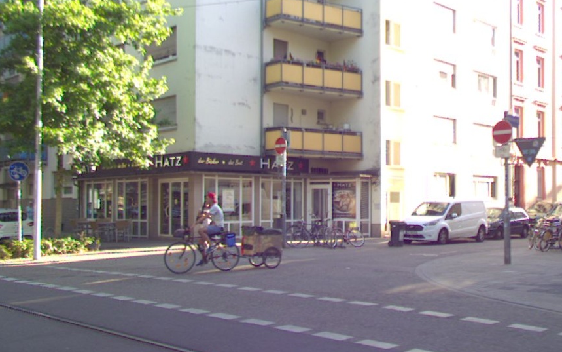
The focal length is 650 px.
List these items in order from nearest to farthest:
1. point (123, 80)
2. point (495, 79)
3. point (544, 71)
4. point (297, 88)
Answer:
point (123, 80) < point (297, 88) < point (495, 79) < point (544, 71)

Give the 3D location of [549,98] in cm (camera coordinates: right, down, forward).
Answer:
(1700, -478, 3978)

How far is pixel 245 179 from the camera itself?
89.8 ft

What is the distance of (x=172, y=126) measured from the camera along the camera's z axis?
27255 millimetres

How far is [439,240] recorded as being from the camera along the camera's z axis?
23886 mm

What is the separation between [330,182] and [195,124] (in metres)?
6.60

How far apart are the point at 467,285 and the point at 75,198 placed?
25.1m

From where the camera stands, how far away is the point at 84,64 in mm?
21949

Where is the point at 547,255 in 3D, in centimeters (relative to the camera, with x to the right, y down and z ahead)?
(731, 213, 1716)

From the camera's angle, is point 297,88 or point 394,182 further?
point 394,182

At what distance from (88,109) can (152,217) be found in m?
7.50

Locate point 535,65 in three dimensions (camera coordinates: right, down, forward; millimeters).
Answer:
(15812, -6685, 39105)

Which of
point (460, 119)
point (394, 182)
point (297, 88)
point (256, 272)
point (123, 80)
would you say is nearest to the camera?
point (256, 272)

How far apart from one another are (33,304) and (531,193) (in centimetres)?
3317

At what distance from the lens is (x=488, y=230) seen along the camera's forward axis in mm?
26985

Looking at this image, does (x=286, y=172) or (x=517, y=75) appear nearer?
(x=286, y=172)

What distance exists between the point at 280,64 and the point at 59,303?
60.0 ft

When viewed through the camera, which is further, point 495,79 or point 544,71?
point 544,71

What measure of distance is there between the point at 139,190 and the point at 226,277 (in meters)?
22.0

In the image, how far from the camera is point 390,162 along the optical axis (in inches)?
1183

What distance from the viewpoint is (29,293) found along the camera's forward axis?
1179cm

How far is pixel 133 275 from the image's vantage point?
14.4 m

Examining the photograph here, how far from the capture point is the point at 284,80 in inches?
1083
